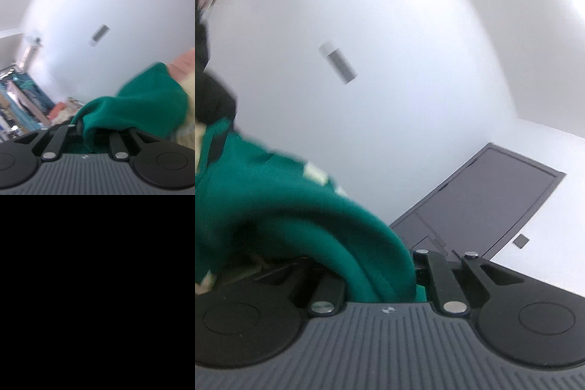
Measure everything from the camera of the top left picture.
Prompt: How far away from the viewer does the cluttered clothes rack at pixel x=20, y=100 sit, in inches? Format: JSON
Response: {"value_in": 60.8}

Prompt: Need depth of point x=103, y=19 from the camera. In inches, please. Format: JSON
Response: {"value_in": 51.3}

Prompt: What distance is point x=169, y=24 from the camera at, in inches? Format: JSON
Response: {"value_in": 41.3}

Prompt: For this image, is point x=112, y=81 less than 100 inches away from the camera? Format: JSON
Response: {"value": true}

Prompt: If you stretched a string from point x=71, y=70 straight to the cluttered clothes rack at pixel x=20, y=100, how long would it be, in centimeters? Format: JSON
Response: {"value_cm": 90.1}

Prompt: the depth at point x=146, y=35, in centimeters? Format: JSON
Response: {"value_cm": 123.4}

